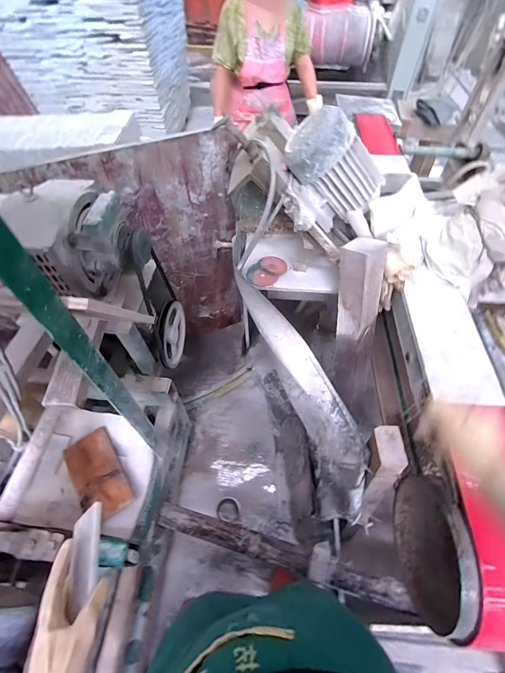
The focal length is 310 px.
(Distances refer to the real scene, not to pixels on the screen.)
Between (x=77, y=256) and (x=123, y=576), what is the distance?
772 millimetres

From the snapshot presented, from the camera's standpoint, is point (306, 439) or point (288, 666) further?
point (306, 439)

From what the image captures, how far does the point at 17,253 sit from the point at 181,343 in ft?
2.233

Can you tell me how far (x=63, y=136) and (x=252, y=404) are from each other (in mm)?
1256

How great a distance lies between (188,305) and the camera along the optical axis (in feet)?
4.620

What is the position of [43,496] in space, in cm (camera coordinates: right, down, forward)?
(-55.4, 42.5, 82.4)

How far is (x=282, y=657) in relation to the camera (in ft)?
1.040

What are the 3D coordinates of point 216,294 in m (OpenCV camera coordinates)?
(-0.162, -0.191, 1.412)

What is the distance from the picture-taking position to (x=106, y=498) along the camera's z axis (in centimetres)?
78.5

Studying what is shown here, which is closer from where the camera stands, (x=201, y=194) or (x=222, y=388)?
(x=201, y=194)

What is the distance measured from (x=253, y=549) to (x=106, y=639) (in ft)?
1.234

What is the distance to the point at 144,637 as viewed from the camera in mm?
832

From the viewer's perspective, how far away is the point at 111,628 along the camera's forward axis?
723mm

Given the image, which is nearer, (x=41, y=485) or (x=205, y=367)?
(x=41, y=485)

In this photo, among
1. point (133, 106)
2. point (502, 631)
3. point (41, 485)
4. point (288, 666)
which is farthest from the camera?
point (133, 106)

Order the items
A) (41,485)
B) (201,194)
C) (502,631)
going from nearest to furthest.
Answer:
(502,631) → (41,485) → (201,194)

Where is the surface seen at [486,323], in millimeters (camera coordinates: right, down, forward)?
(1107, -62, 1477)

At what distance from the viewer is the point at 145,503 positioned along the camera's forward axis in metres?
0.843

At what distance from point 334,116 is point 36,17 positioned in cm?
211.1

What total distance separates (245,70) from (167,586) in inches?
76.59

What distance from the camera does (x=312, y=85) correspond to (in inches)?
53.85

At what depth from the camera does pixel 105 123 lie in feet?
3.870

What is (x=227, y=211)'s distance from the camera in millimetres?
1089
